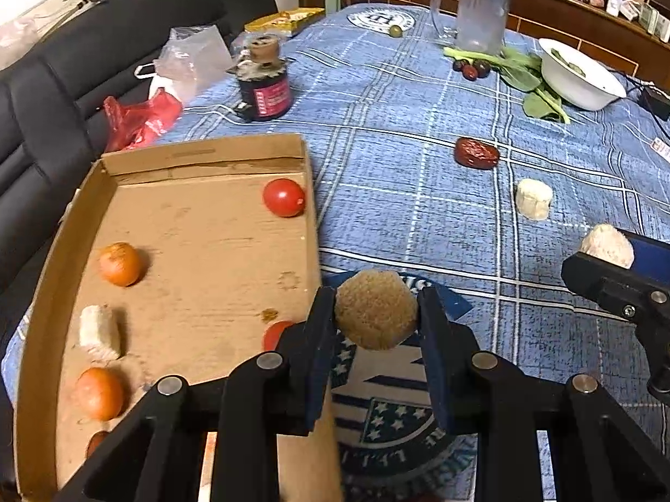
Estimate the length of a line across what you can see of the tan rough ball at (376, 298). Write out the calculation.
True span ≈ 2.8 cm
Endpoints: (376, 269), (376, 350)
Apparent span = 350 − 269 = 81 px
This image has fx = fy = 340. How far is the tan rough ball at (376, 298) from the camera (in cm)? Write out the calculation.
Distance from the camera = focal length × true span / apparent span = 340 × 2.8 / 81 = 11.8 cm
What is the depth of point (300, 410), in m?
0.066
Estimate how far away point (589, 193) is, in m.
0.294
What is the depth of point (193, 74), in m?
0.627
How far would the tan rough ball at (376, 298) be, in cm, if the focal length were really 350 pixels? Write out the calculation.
Distance from the camera = focal length × true span / apparent span = 350 × 2.8 / 81 = 12.1 cm
